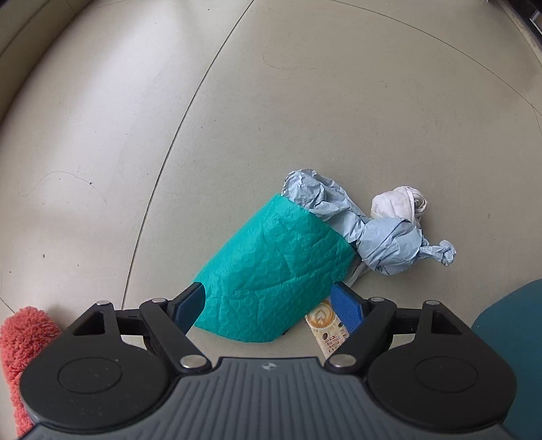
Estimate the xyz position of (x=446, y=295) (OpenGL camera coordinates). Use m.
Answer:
(0.191, -0.081, -0.219)

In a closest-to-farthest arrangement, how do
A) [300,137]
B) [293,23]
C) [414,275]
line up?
[414,275]
[300,137]
[293,23]

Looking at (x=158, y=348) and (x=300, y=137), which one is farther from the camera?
(x=300, y=137)

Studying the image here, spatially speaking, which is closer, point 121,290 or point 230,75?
point 121,290

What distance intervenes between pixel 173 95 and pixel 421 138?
1.015 ft

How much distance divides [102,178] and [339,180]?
273mm

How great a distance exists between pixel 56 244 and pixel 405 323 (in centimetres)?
36.6

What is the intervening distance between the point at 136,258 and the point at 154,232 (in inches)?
1.30

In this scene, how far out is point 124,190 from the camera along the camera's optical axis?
0.826 ft

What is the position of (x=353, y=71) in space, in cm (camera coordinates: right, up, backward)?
(10.8, 19.5, -27.9)

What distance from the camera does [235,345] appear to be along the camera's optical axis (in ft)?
0.70

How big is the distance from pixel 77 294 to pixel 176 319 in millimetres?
238

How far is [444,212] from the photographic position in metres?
0.24

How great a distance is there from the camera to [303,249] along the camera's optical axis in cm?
18.5

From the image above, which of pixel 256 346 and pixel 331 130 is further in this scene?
pixel 331 130

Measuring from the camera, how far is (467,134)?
0.849ft

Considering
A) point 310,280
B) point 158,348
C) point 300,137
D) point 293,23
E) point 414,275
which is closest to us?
point 158,348

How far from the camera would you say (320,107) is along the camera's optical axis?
0.27 meters

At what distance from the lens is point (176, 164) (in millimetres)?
256

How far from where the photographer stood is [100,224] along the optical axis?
0.24m

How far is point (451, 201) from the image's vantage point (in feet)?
0.79

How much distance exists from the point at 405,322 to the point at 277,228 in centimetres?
11.6

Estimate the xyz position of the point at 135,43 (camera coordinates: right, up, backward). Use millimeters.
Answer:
(-231, 304, -309)
